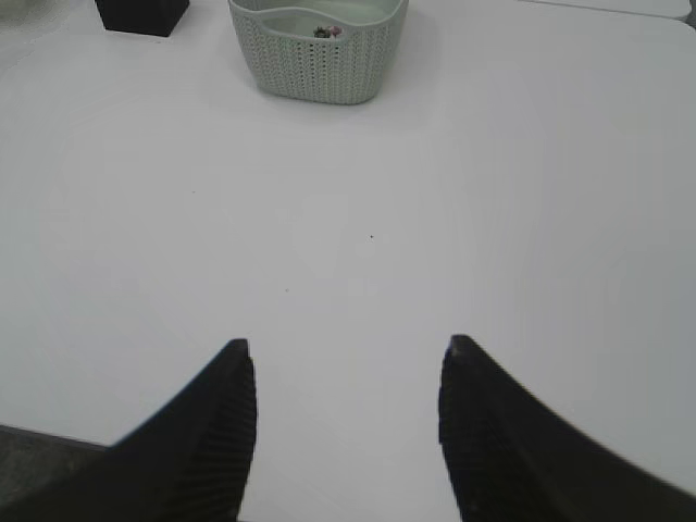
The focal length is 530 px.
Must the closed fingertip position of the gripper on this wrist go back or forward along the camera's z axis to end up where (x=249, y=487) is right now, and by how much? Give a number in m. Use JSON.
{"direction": "forward", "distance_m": 0.186}

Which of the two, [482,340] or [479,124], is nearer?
[482,340]

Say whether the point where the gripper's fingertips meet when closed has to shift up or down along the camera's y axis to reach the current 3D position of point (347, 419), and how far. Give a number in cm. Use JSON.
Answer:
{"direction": "down", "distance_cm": 8.6}

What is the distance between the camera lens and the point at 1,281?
15.12 inches

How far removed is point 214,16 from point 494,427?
602 millimetres

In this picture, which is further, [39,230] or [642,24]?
[642,24]

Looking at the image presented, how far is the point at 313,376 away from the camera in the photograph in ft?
1.139

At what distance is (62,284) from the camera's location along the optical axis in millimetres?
384

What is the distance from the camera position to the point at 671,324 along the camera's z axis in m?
0.376

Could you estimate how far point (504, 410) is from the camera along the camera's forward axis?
86 mm

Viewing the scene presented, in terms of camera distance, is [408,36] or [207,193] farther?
[408,36]

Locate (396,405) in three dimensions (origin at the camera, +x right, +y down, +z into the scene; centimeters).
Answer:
(2.9, 10.4, 33.8)

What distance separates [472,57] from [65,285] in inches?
17.13

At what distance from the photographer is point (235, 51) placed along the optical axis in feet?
1.822

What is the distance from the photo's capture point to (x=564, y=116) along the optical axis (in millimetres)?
506

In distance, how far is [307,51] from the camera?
1.493 feet

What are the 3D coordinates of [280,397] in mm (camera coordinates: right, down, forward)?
(-45, 100, 339)

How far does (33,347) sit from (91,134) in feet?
0.669

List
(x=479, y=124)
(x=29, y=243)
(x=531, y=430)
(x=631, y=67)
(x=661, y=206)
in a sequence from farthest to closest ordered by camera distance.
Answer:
(x=631, y=67) > (x=479, y=124) > (x=661, y=206) > (x=29, y=243) > (x=531, y=430)

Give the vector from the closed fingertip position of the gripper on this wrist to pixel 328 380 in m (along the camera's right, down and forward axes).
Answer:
(-0.013, 0.065, 0.225)

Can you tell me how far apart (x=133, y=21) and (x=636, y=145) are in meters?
0.511

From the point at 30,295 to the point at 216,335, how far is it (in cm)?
13.7

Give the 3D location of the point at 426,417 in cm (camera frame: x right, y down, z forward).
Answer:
(4.8, 11.0, 33.4)

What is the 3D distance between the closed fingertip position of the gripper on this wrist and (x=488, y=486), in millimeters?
44

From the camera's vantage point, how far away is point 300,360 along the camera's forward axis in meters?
0.354

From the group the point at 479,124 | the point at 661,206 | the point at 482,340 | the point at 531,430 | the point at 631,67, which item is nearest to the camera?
the point at 531,430

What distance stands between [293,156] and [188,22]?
0.236 meters
